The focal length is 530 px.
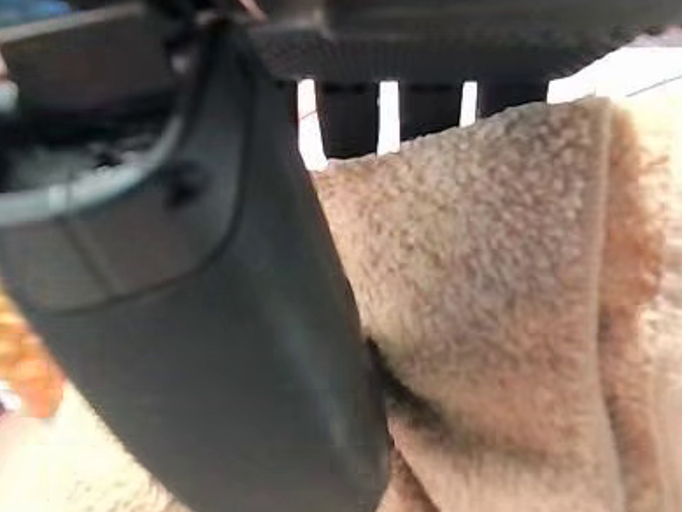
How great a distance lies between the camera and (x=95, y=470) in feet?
0.35

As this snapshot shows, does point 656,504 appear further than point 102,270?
Yes

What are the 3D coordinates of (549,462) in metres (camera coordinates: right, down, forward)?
(0.033, 0.032, 0.084)

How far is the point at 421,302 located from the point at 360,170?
0.02 meters

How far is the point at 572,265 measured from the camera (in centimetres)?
7.6

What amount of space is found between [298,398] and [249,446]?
0.01 m

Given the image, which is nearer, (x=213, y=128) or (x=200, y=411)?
(x=213, y=128)

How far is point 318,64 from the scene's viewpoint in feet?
0.24

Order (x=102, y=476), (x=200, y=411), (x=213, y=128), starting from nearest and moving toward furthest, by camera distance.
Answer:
(x=213, y=128)
(x=200, y=411)
(x=102, y=476)

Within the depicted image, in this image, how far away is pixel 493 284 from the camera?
0.266 ft

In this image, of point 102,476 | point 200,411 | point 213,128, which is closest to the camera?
point 213,128

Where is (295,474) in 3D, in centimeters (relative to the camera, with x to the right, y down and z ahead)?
(-0.7, 3.2, 8.3)

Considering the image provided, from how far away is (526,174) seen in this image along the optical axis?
0.254 ft

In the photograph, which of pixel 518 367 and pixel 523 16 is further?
pixel 518 367

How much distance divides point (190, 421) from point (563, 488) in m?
0.06

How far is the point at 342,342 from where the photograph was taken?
78 millimetres

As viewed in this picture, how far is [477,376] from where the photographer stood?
0.278ft

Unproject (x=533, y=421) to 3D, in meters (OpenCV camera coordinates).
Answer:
(0.030, 0.026, 0.083)

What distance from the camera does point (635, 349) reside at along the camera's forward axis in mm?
77

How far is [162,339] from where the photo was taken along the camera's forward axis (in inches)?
2.55

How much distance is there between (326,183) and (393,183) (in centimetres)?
1.1
